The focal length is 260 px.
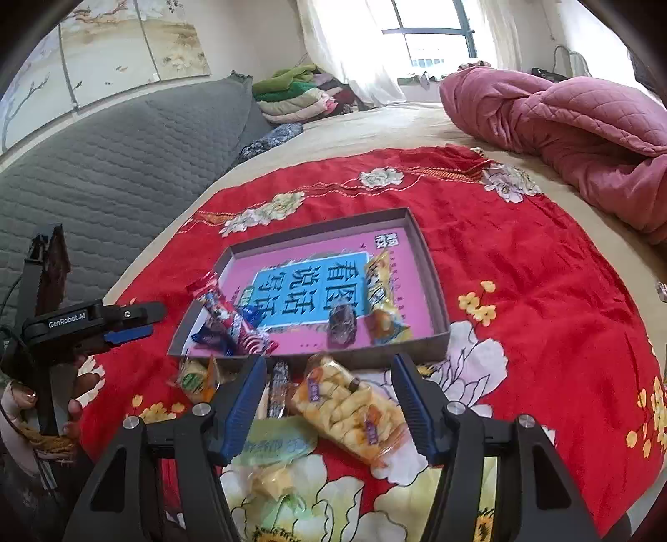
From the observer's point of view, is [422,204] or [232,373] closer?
[232,373]

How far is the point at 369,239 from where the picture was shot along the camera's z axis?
36.1cm

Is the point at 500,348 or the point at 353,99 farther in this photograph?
the point at 353,99

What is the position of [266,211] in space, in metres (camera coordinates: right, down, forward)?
(-0.139, -0.175, 0.525)

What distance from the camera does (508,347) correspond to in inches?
7.04

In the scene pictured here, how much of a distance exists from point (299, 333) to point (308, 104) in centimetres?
185.6

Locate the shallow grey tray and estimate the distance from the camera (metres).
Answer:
(436,288), 0.232 metres

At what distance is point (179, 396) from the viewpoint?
242 mm

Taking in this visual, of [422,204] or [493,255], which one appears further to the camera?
[422,204]

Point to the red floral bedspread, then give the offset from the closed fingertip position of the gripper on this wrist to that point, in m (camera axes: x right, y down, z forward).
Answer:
(542,292), offset (0.239, -0.036, 0.087)

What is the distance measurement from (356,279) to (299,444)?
0.194m

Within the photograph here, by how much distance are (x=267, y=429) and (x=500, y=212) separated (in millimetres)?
414

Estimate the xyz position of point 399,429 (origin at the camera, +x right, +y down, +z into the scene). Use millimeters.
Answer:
(49, 98, 158)

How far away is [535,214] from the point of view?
30.9 centimetres

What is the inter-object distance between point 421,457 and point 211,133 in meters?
1.419

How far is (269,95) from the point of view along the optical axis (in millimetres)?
1439

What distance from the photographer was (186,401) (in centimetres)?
23.6

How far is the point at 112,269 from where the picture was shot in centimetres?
55.1

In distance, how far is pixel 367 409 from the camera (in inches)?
6.41
